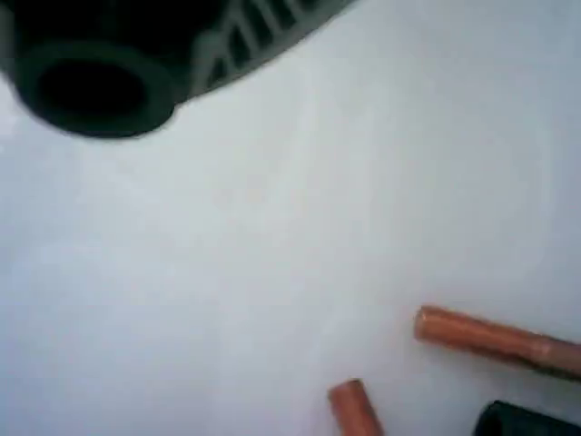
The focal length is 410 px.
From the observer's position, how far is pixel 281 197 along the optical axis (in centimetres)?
22.8

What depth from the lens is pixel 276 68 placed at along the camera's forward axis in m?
0.208

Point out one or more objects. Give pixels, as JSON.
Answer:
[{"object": "black sleeve", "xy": [86, 86]}]
